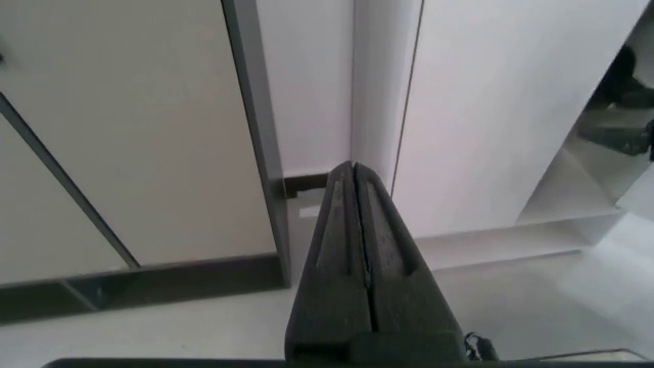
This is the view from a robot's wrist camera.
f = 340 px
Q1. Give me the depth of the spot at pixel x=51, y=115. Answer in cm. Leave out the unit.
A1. 33.5

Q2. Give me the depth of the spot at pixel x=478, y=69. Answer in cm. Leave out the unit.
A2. 37.0

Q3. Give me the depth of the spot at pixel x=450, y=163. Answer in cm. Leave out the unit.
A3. 46.8

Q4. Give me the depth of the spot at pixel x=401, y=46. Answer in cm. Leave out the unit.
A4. 35.1

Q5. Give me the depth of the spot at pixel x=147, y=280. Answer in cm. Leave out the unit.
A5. 60.3

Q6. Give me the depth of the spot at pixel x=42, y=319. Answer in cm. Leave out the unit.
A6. 60.9

